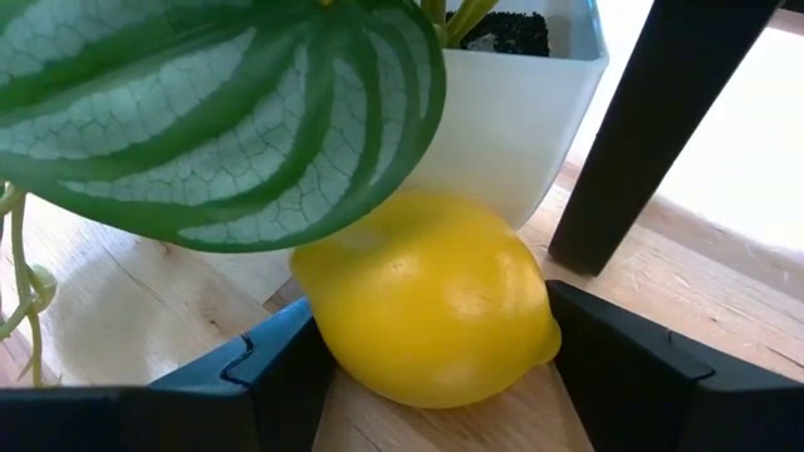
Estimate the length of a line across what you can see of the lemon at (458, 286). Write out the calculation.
Actual span ≈ 4.6 cm
Edges: (334, 356), (528, 248)
Span in the image = √((528 - 334)² + (356 - 248)²) = 222 px
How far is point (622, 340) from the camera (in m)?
0.073
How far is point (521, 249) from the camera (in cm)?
8.5
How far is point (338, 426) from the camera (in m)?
0.092
